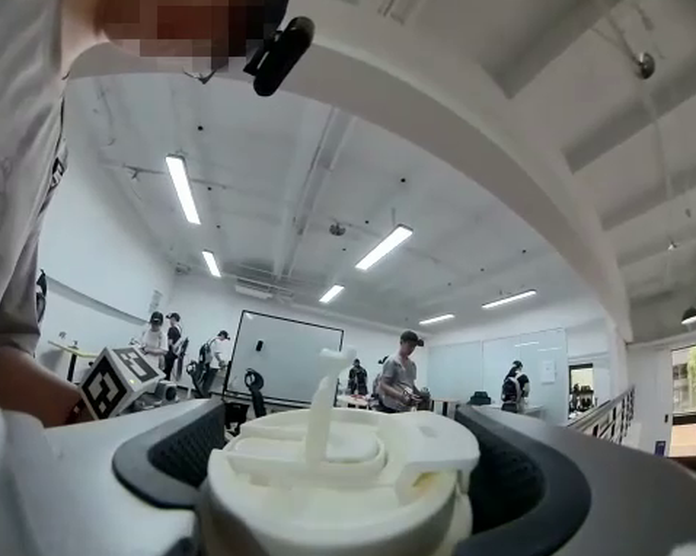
Question: Please tell me the depth of the spot at pixel 198,275 as seen from the camera. Roughly is fine. Spell it out.
Answer: five hundred eighteen centimetres

Question: Does the spot at pixel 494,342 appear deeper in the image than the spot at pixel 181,236? True or false?
Answer: true

Question: How long would a straight line from the spot at pixel 307,207 to the spot at pixel 283,163 be? Roughly is fine. Spell it out.
Answer: seventy-eight centimetres

Question: how far is the spot at pixel 494,342 from the spot at pixel 181,236 in real life
Roughly is fine. Spell it out.
Answer: seven hundred sixty-one centimetres

Question: Which lies at the greater depth: the spot at pixel 283,163 or the spot at pixel 465,271?
Answer: the spot at pixel 465,271

Question: Tell me how far into the scene the spot at pixel 379,269 sits, measured from the camera. Roughly is fine. Spell it out.
Answer: five hundred fourteen centimetres

